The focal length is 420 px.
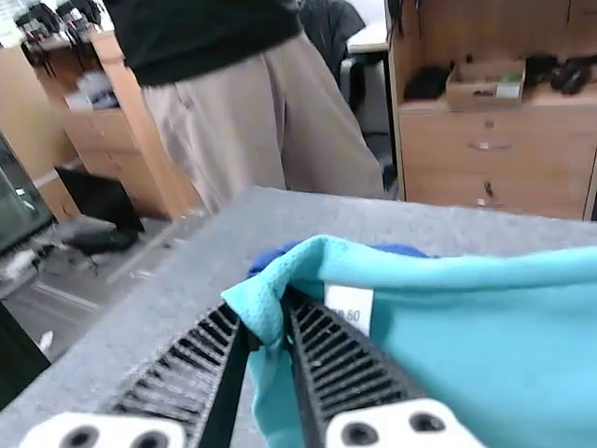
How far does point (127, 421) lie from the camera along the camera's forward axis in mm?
73

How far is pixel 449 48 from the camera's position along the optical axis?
1377 mm

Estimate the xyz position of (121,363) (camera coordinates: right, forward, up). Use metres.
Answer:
(-0.190, 0.490, -0.165)

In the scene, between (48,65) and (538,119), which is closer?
(538,119)

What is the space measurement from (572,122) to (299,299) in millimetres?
1317

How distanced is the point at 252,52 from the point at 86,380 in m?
0.514

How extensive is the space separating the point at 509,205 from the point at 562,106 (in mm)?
357

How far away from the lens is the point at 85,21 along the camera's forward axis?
1657 mm

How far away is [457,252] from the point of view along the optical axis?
492 millimetres

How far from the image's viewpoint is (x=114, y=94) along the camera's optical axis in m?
1.848

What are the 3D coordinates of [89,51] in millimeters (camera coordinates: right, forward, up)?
(-830, 1783, 701)

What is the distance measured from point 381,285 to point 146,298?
485 mm

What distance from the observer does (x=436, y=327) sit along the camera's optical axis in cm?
15.2

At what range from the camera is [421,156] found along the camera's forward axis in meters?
1.439

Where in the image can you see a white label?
(347, 313)

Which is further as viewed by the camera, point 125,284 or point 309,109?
point 125,284

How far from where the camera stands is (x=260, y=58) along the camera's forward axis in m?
0.679
